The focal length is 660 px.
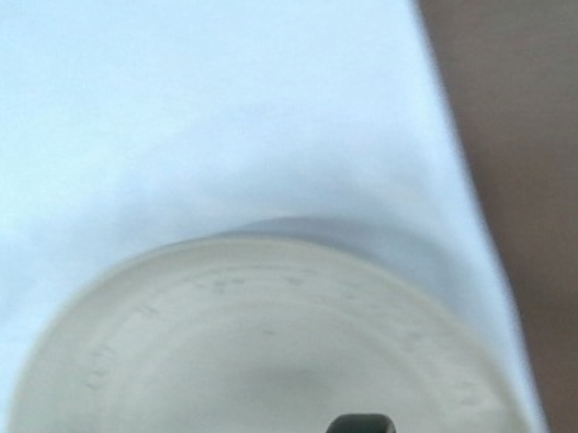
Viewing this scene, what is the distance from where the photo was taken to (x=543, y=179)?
23.6 cm

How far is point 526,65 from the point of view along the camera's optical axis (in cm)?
23.3

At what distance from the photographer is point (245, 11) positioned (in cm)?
25.5

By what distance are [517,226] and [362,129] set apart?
0.07 meters

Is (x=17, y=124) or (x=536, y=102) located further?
(x=17, y=124)

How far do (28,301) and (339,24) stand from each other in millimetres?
177

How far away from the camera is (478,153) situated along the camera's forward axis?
24.2 centimetres

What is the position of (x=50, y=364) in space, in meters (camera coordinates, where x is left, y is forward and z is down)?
(0.100, 0.288, 0.063)

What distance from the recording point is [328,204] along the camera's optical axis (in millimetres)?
255

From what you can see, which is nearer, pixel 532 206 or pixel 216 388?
pixel 532 206

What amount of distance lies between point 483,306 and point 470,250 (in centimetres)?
2.2

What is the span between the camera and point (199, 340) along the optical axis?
27.3cm

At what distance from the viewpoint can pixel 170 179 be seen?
272 millimetres

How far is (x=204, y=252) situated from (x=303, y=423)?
0.265 ft

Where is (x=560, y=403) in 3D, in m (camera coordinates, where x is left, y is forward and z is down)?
(-0.108, 0.246, 0.075)

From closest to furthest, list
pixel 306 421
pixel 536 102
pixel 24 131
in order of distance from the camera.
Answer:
pixel 536 102 → pixel 306 421 → pixel 24 131

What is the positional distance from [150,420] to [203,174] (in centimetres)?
10.9

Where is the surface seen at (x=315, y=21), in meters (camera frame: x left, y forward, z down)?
(-0.010, 0.248, -0.070)

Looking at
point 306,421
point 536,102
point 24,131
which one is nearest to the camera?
point 536,102

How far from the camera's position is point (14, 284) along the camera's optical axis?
0.30 m

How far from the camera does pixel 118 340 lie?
281mm
